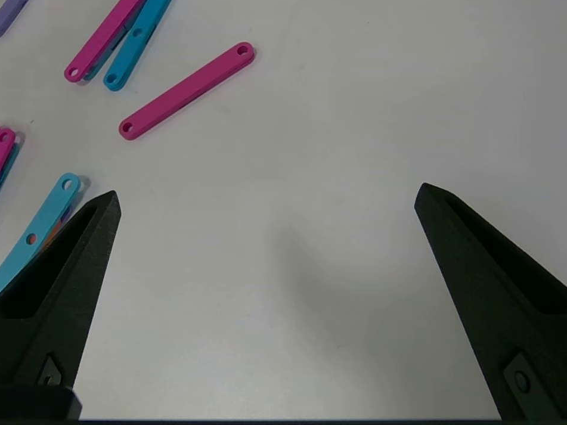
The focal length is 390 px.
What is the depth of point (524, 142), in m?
0.246
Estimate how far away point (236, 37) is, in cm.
32.8
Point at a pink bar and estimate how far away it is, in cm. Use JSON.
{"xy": [236, 57], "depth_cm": 30.9}
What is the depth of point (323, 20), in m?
0.313
